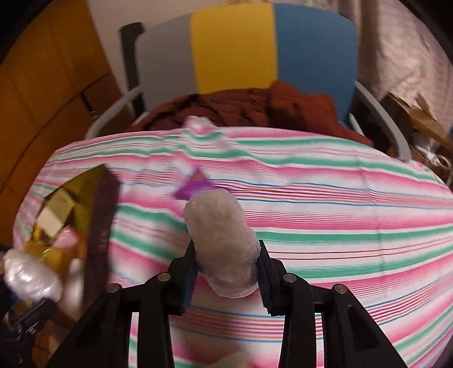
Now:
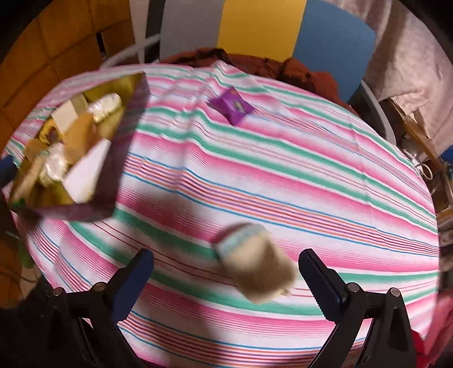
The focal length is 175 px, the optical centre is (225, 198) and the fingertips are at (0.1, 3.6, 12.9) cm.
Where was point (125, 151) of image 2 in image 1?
[103, 266]
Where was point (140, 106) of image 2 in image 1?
[111, 205]
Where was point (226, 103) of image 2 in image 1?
[194, 192]
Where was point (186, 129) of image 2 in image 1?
[153, 237]
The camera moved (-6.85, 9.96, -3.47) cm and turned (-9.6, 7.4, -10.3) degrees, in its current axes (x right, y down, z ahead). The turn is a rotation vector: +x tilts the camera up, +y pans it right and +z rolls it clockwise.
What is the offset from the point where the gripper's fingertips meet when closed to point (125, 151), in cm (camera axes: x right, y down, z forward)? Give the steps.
Match in image 1: (103, 266)
Lens distortion: too large to triangulate
Depth by eye ~ 20.4 cm
Right of the camera ~ -13.7 cm
Down from the camera ~ -6.4 cm
Offset = (right, down, depth) - fingertips = (-13.7, -6.4, 20.4) - (0.1, 3.6, 12.9) = (-13.8, -10.0, 7.5) cm
Between the fingers? no
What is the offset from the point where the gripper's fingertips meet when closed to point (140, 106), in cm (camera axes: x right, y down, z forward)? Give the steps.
Match in image 1: (111, 205)
Lens distortion: too large to triangulate
Depth by eye ~ 23.7 cm
Right of the camera ~ -14.4 cm
Down from the camera ~ -15.3 cm
Offset = (right, down, depth) - fingertips = (-14.4, -15.3, 23.7) - (0.1, 3.6, 12.9) = (-14.5, -18.9, 10.8) cm
Between the fingers? no
